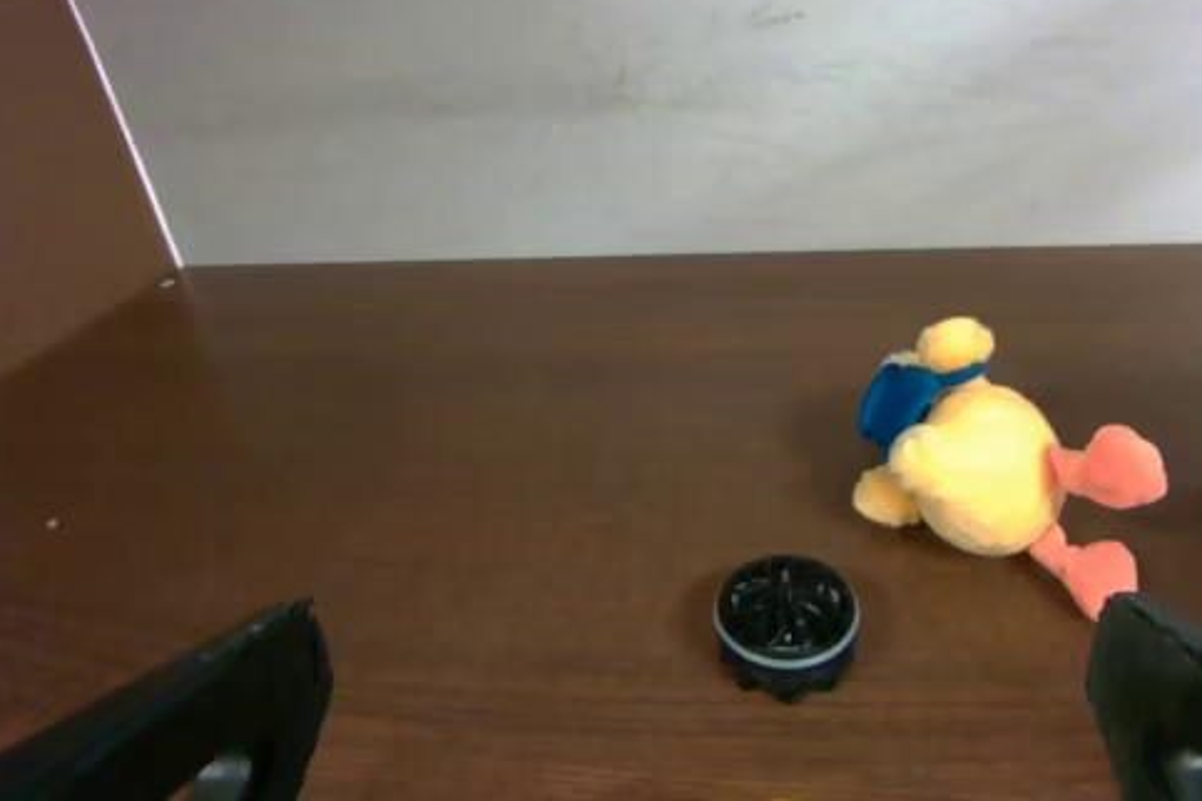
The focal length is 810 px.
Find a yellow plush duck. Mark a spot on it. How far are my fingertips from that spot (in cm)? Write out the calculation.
Where the fingertips would meet: pixel (706, 641), depth ~ 9.5 cm
Yellow plush duck: pixel (979, 473), depth ~ 30.5 cm
Ahead = object depth - fingertip depth = 30.5 - 9.5 = 21.0 cm
Right of the fingertips ~ 10.1 cm
Down from the fingertips ~ 1.1 cm
Distance = sqrt(ahead**2 + right**2 + down**2) = sqrt(21.0**2 + 10.1**2 + 1.1**2) = 23.3 cm
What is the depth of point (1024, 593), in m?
0.32
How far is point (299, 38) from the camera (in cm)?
58.0
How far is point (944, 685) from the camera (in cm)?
28.4
